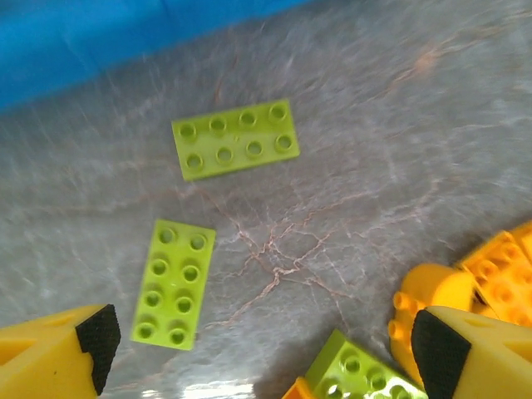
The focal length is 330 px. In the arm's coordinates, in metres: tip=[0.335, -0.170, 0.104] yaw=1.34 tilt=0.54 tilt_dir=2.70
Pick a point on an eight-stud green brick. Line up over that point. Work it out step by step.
Eight-stud green brick: at (342, 371)
Spot straight below the gripper: (248, 275)
Gap right in the image: about 0.046 m
Gap up in the image: about -0.047 m
Image right, in the arm's axes = (cos(yaw), sin(yaw)) = (cos(1.34), sin(1.34)) = (0.229, 0.973)
Image up, in the arm's axes = (-sin(yaw), cos(yaw)) = (-0.973, 0.229)
Move = gap right * image right + gap up * image up = 0.046 * (0.229, 0.973) + (-0.047) * (-0.973, 0.229) = (0.056, 0.034) m
Target = tip + move = (0.335, -0.170) + (0.056, 0.034) = (0.391, -0.136) m
Distance to move = sqrt(0.056^2 + 0.034^2) = 0.066 m
Lined up already (within 0.02 m)? 0.066 >= 0.02, so no
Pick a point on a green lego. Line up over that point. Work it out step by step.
Green lego: at (169, 307)
Spot straight below the gripper: (248, 275)
Gap right in the image: about -0.042 m
Gap up in the image: about -0.014 m
Image right, in the arm's axes = (cos(yaw), sin(yaw)) = (cos(1.34), sin(1.34)) = (0.229, 0.973)
Image up, in the arm's axes = (-sin(yaw), cos(yaw)) = (-0.973, 0.229)
Move = gap right * image right + gap up * image up = -0.042 * (0.229, 0.973) + (-0.014) * (-0.973, 0.229) = (0.004, -0.044) m
Target = tip + move = (0.335, -0.170) + (0.004, -0.044) = (0.339, -0.214) m
Distance to move = sqrt(0.004^2 + (-0.044)^2) = 0.044 m
Lined up already (within 0.02 m)? 0.044 >= 0.02, so no
